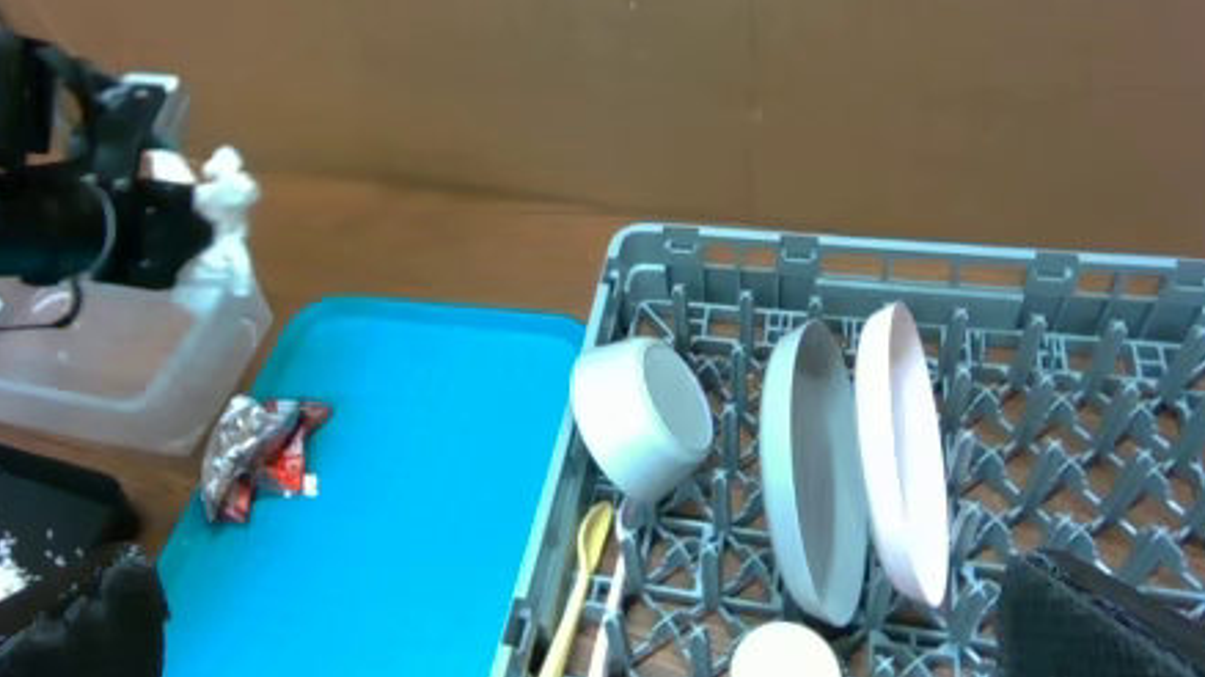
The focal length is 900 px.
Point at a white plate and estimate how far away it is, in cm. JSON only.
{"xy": [790, 408], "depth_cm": 48.9}
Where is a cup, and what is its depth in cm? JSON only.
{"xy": [645, 419], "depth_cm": 58.6}
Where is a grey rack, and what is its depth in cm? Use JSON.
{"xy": [1151, 452], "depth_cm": 63.5}
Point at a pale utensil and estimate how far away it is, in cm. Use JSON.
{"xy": [595, 527], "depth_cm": 63.2}
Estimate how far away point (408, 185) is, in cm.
98.2
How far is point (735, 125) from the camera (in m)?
0.790
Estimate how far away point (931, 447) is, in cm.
59.4
